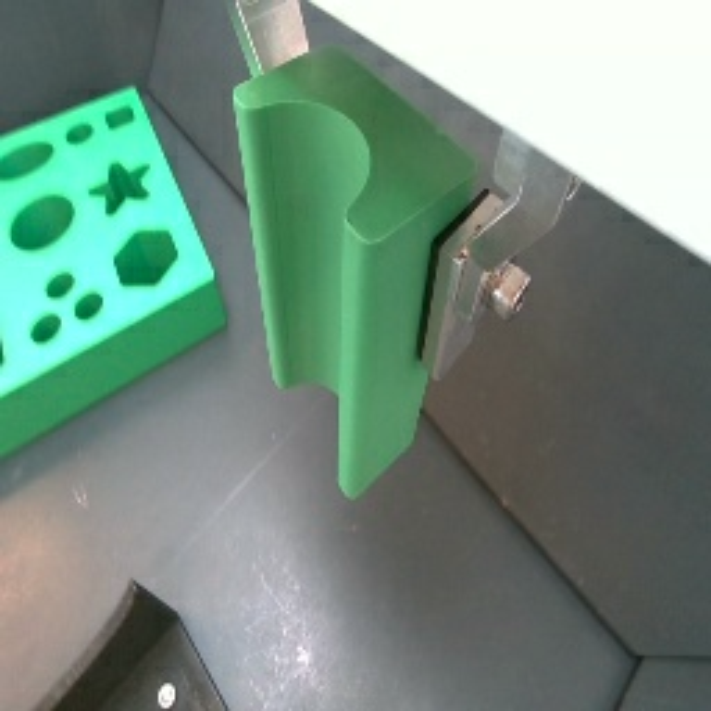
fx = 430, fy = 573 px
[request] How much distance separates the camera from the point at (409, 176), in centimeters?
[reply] ~10.9 cm
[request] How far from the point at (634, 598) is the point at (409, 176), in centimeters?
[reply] ~27.8 cm
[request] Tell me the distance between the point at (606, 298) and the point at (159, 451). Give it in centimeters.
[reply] ~33.0 cm
